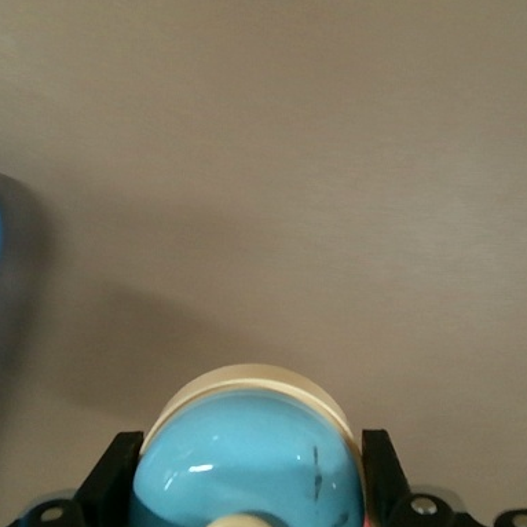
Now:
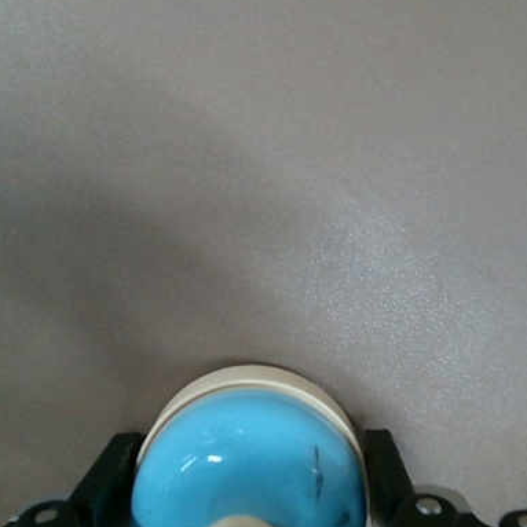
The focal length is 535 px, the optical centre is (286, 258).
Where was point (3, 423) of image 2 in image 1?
[387, 397]
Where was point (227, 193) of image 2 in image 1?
[461, 248]
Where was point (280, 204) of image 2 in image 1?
[488, 245]
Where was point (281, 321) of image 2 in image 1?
[506, 303]
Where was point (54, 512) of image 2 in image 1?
on the gripper
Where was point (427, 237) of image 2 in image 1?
out of view
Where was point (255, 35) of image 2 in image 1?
[450, 163]
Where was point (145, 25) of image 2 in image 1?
[395, 178]
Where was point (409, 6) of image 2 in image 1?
[523, 119]
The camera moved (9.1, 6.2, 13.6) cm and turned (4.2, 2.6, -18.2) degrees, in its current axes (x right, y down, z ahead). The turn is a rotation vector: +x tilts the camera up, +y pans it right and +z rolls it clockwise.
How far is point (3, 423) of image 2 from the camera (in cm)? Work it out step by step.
In image 1: (387, 397)
Lens distortion: small
With the camera's turn undone = (387, 397) rotated by (-4.2, -2.6, 18.2) degrees = (309, 460)
Parallax in x = 309 - 3 = 306 px
Pixels from centre = 309 - 286 = 23 px
Depth = (focal length × move right - pixels from centre × move ahead) / parallax = (535 × 9.1 - 23 × 13.6) / 306 = (4868.5 - 312.8) / 306 = 4555.7 / 306 = 14.9 cm
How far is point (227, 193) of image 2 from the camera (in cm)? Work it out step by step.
In image 1: (461, 248)
Lens distortion: small
With the camera's turn undone = (461, 248) rotated by (-4.2, -2.6, 18.2) degrees = (424, 337)
Parallax in x = 424 - 227 = 197 px
Pixels from centre = 424 - 286 = 138 px
Depth = (focal length × move right - pixels from centre × move ahead) / parallax = (535 × 9.1 - 138 × 13.6) / 197 = (4868.5 - 1876.8) / 197 = 2991.7 / 197 = 15.2 cm
